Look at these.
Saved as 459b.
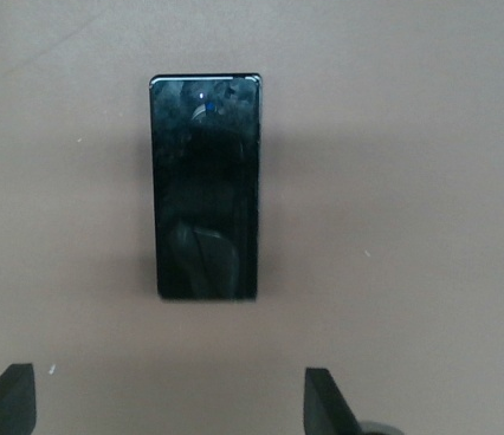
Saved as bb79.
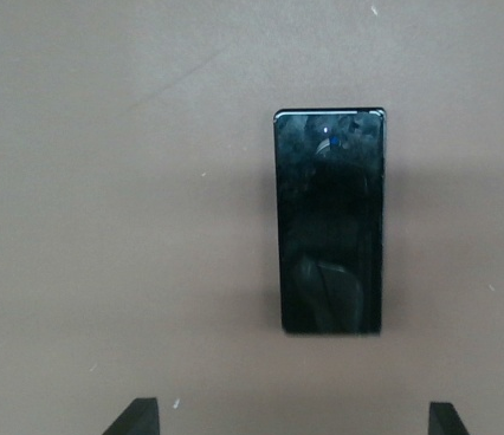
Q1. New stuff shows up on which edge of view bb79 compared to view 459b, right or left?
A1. Left

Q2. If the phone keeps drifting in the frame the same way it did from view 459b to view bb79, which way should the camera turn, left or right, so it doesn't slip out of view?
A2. Right

